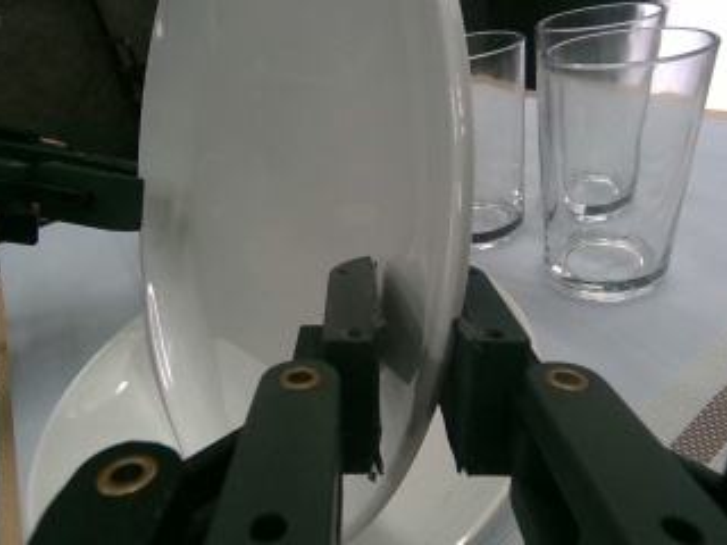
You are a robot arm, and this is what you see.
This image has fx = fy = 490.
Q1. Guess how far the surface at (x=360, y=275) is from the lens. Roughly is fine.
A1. 10 centimetres

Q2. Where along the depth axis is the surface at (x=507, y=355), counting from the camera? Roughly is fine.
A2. 7 centimetres

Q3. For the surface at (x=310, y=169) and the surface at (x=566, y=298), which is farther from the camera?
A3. the surface at (x=566, y=298)

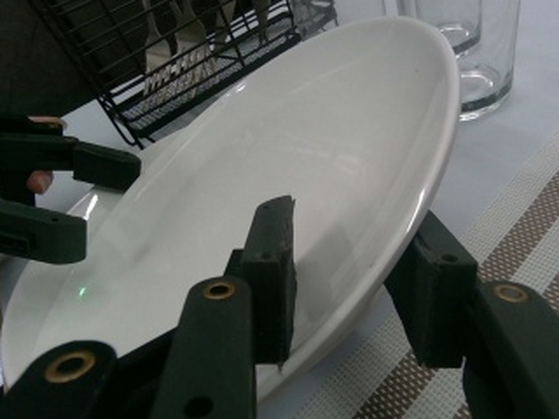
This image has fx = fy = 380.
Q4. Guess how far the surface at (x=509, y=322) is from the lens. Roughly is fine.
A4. 6 centimetres

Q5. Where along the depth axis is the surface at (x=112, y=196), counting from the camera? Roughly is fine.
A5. 24 centimetres

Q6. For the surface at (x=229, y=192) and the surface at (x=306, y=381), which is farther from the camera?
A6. the surface at (x=229, y=192)

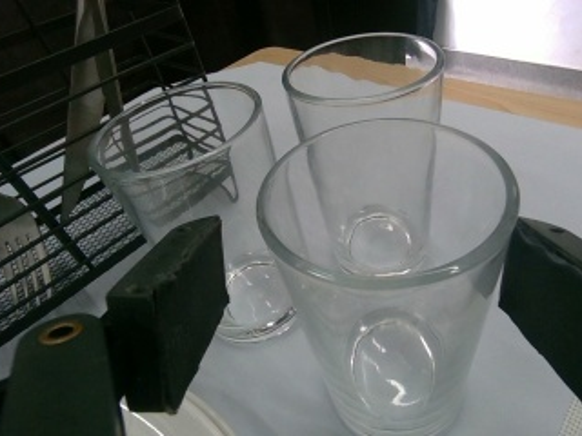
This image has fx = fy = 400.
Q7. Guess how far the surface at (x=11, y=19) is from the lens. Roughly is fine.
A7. 91 centimetres

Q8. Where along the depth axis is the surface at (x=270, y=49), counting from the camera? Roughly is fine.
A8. 54 centimetres

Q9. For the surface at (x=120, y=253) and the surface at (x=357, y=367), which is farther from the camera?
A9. the surface at (x=120, y=253)

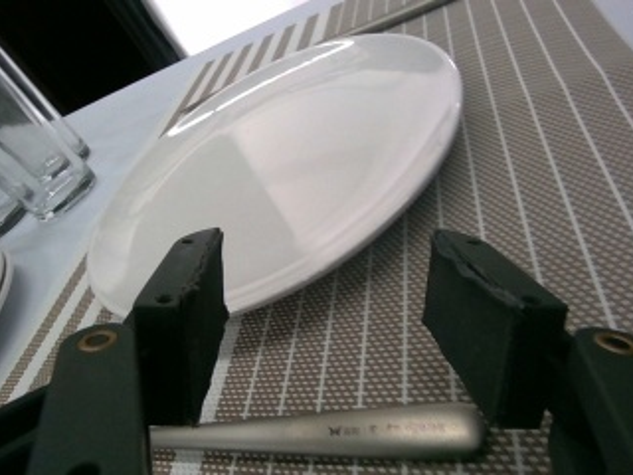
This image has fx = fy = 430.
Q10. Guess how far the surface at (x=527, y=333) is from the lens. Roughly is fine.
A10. 7 centimetres

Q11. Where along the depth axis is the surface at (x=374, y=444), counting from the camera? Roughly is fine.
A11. 11 centimetres

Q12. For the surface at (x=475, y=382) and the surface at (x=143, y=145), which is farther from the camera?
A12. the surface at (x=143, y=145)

